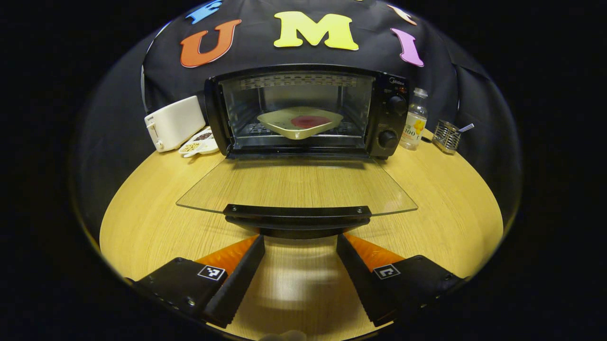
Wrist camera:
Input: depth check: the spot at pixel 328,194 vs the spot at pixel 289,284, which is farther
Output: the spot at pixel 328,194
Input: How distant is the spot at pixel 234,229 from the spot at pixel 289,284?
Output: 4.0 inches
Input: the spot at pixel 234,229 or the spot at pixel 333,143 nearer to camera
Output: the spot at pixel 234,229
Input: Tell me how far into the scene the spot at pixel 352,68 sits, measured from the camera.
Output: 6.0 inches
